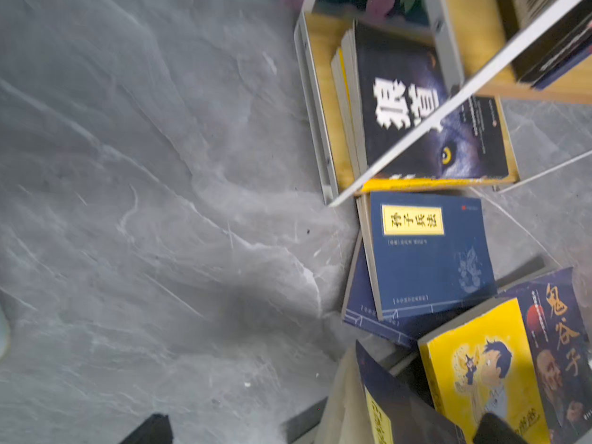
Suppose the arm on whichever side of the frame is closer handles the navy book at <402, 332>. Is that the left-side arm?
No.
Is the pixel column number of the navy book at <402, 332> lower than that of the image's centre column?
No.
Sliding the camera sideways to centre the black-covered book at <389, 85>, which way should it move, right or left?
Right.
